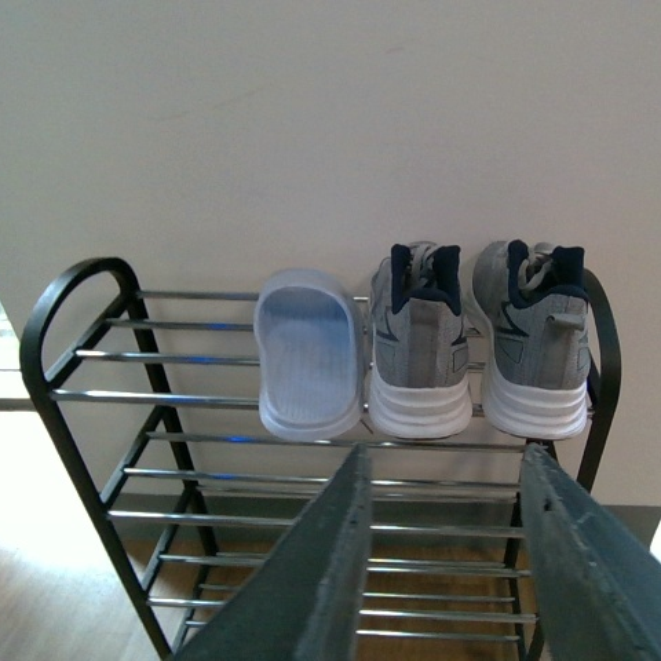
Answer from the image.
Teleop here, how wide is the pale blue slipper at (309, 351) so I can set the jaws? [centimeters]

That'd be about 8.7 cm.

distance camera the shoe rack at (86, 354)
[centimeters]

Around 50.2 cm.

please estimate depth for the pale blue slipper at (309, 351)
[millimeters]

478 mm, roughly.

